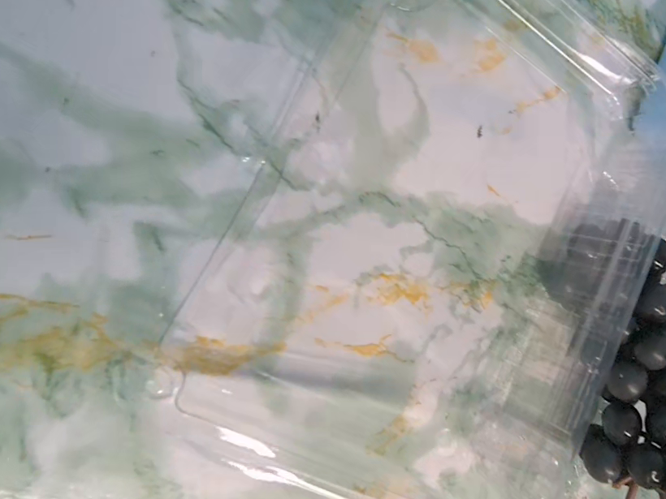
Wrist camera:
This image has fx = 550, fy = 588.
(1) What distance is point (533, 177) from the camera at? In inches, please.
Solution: about 9 inches
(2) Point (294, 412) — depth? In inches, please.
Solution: about 8 inches
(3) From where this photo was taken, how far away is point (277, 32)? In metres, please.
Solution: about 0.17 metres
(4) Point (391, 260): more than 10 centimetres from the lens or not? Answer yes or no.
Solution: yes
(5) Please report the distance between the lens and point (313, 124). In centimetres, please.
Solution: about 18 centimetres
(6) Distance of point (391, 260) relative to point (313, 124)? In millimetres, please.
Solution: about 55 millimetres
